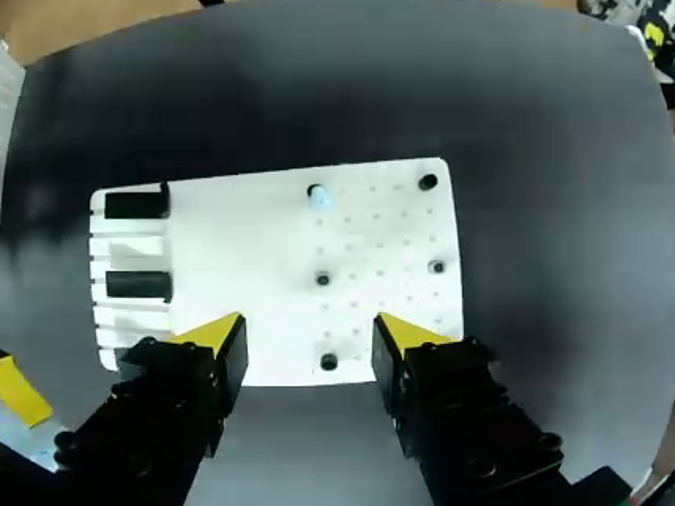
Please tell me the depth of the point at x=319, y=197 as seen from the camera. In m, please. Format: JSON
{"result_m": 0.225}
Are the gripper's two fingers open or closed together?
The two fingers are open, with a gap between them.
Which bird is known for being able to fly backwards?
The hummingbird
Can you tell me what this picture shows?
A gripper with black and yellow fingers is over a white panel that has small holes, black pegs and slots along one side, lying on a dark surface.
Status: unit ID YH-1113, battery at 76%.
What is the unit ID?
The unit ID is YH-1113.
Please report the distance between the lens and pixel x=287, y=259. In m, please. Format: JSON
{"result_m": 0.233}
Camera distance of the board at x=246, y=287 in m? Format: JSON
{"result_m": 0.232}
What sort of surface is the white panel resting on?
It is resting on a dark grey, smooth-looking surface.
